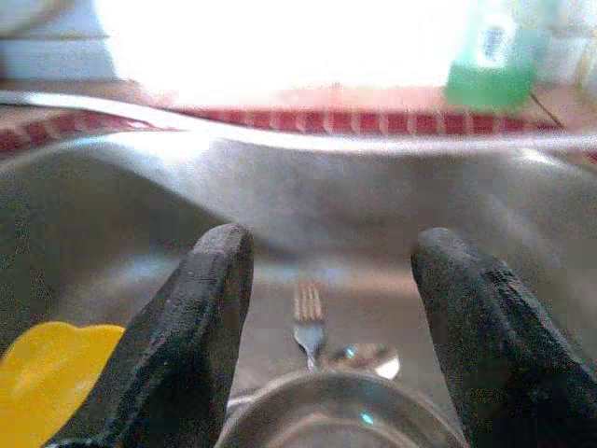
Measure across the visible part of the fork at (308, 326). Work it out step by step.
True span ≈ 2.3 cm
Edge pixels: (294, 326), (322, 326)
Span in pixels = 322 - 294 = 28 px
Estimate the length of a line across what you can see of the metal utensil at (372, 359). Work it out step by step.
True span ≈ 4.9 cm
Edge pixels: (335, 353), (399, 364)
Span in pixels = sqrt((399 - 335)^2 + (364 - 353)^2) = 65 px
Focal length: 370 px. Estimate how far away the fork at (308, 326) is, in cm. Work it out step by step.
Depth = focal length * true span / span in pixels = 370 * 2.3 / 28 = 30.4 cm
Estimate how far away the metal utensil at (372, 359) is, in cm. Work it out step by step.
Depth = focal length * true span / span in pixels = 370 * 4.9 / 65 = 27.9 cm
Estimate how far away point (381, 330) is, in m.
0.300
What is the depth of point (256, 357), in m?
0.289
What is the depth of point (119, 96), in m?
0.312
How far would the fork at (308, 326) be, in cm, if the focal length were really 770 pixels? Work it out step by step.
Depth = focal length * true span / span in pixels = 770 * 2.3 / 28 = 63.2 cm
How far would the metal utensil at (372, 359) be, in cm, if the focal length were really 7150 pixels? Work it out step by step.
Depth = focal length * true span / span in pixels = 7150 * 4.9 / 65 = 539.0 cm
